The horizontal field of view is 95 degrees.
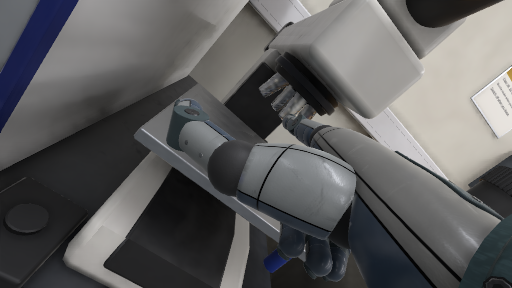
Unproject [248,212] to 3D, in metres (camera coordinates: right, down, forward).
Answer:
(-0.007, 0.061, 0.209)

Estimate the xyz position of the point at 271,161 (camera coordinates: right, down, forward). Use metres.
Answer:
(0.005, 0.006, 0.082)

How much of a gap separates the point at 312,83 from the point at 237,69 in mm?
858

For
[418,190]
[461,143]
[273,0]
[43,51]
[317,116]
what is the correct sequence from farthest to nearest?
1. [461,143]
2. [317,116]
3. [273,0]
4. [43,51]
5. [418,190]

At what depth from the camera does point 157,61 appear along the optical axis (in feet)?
1.403

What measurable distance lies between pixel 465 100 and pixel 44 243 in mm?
1579

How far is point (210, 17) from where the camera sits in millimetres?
532

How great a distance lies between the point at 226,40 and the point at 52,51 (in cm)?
93.2

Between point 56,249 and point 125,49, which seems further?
point 125,49

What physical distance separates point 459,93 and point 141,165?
1.446 meters

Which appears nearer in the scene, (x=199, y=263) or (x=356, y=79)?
(x=356, y=79)

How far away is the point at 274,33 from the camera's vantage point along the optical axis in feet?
3.338

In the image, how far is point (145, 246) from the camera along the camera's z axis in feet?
0.771

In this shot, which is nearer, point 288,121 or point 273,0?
point 288,121

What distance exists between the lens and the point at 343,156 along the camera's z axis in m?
0.091

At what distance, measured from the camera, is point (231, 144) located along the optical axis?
8.9 centimetres

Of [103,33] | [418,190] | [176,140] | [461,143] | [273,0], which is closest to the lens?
[418,190]

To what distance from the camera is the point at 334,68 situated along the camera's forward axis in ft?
0.698

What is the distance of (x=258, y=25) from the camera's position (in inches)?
39.51

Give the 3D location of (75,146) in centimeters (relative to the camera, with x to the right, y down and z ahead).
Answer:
(-25.0, 0.3, 32.6)

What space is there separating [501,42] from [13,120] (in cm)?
163.0

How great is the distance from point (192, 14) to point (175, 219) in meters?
0.331

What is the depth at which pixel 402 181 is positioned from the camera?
6.7 centimetres
